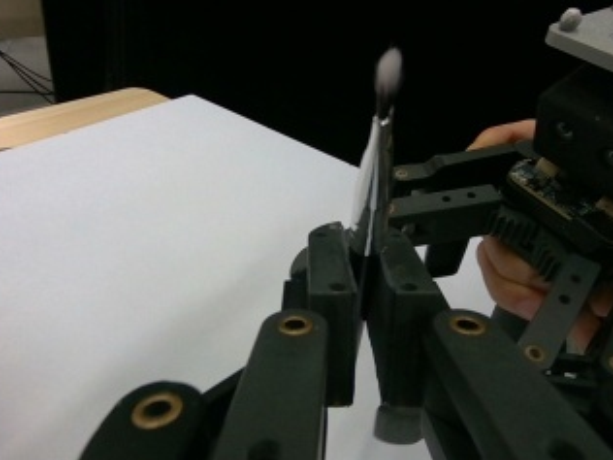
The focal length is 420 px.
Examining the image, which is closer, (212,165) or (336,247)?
(336,247)

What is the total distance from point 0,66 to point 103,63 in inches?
38.93

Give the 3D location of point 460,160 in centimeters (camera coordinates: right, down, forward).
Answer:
(6.5, -3.0, 17.6)

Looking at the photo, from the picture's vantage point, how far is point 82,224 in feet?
1.110

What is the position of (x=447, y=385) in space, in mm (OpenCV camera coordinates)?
(22, 24, 64)

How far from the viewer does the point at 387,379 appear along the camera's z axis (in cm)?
8.3

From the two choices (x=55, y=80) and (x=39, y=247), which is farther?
(x=55, y=80)

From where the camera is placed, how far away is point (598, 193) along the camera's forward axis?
5.95 inches

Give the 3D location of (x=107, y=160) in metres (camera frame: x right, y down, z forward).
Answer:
(-0.195, -0.069, 0.419)

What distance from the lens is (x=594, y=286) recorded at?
143mm

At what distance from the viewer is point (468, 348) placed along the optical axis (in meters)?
0.065

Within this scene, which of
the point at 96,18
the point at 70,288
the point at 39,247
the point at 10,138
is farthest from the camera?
the point at 96,18

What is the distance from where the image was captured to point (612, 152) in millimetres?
136

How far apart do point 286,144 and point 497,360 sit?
48.2cm

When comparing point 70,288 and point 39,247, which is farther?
point 39,247

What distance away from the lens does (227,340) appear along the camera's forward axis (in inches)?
11.06

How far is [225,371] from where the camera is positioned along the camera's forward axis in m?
0.262

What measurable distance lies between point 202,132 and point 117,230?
0.658ft

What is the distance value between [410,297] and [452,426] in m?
0.022

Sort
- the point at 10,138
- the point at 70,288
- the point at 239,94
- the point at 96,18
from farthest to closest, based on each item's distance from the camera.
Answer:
the point at 96,18 > the point at 239,94 > the point at 10,138 > the point at 70,288

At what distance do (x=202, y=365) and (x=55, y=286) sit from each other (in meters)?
0.115

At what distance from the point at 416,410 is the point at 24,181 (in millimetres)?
391

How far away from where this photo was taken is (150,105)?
579mm
